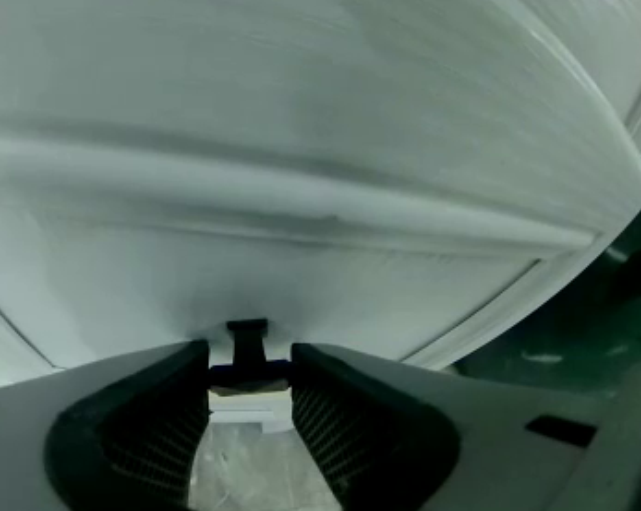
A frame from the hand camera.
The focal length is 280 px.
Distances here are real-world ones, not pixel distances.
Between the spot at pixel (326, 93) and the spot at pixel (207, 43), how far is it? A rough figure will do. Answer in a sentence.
The spot at pixel (207, 43) and the spot at pixel (326, 93) sit about 23 mm from each other.
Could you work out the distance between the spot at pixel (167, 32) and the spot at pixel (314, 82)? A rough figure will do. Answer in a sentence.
As the crow flies, the spot at pixel (167, 32) to the spot at pixel (314, 82) is 26 mm.
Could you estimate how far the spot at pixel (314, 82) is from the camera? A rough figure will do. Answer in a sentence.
The spot at pixel (314, 82) sits 44 mm from the camera.
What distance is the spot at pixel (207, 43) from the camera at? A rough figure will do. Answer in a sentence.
Seen from the camera, the spot at pixel (207, 43) lies at a depth of 33 mm.
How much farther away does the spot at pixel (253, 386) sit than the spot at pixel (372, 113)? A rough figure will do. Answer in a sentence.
Relative to the spot at pixel (372, 113), the spot at pixel (253, 386) is further back by 43 mm.
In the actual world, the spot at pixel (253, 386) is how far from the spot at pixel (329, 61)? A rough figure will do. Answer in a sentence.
The estimated distance from the spot at pixel (329, 61) to the spot at pixel (253, 386) is 100 mm.
